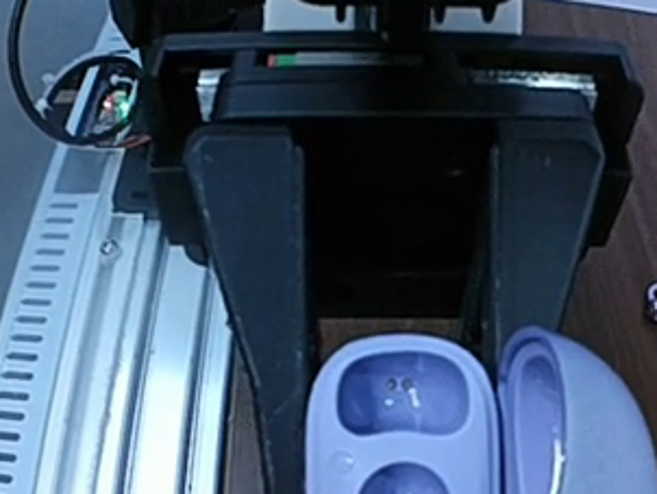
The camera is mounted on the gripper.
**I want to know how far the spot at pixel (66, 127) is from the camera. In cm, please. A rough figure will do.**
46 cm.

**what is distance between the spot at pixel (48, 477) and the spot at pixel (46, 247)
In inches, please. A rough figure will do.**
5 in.

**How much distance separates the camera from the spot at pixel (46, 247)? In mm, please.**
403 mm.

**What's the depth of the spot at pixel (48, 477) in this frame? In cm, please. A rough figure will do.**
32 cm.

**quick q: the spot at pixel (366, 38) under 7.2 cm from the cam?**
No.

